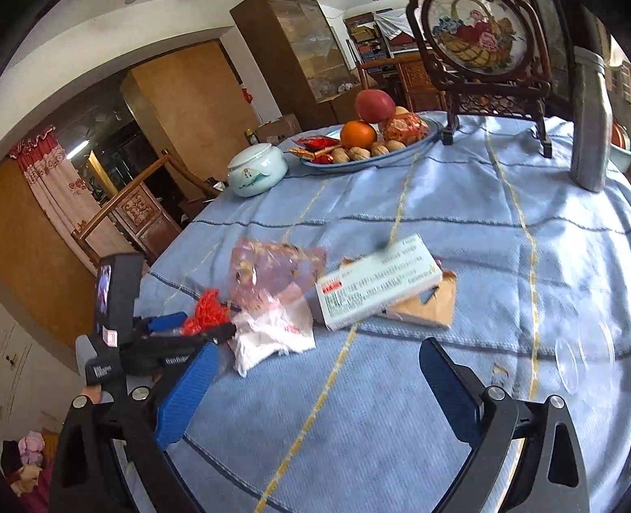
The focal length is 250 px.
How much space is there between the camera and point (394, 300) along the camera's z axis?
0.625ft

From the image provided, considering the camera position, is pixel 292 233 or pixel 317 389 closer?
pixel 317 389

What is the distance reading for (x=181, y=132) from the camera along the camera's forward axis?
66.36 inches

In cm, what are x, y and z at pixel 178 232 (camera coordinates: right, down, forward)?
(-58.0, -10.7, 94.8)

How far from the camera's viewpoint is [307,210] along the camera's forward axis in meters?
0.391

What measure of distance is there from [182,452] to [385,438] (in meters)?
0.192

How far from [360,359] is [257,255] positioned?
116 mm

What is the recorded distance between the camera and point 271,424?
0.167 metres

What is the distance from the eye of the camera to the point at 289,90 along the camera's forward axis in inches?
79.85

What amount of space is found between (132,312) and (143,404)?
14.5cm

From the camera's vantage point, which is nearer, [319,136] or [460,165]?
[460,165]

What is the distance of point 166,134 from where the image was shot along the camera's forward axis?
158.0 cm

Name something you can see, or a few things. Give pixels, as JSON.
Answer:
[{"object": "clear cup", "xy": [583, 356]}]

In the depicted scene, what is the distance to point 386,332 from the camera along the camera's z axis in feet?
0.636

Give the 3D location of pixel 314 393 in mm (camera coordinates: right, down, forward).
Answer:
(-1, 108, 177)

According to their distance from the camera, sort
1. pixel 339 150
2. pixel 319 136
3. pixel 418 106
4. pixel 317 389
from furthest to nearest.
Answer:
pixel 418 106 → pixel 319 136 → pixel 339 150 → pixel 317 389

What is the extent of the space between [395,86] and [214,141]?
274.4 centimetres

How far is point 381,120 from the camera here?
420 mm
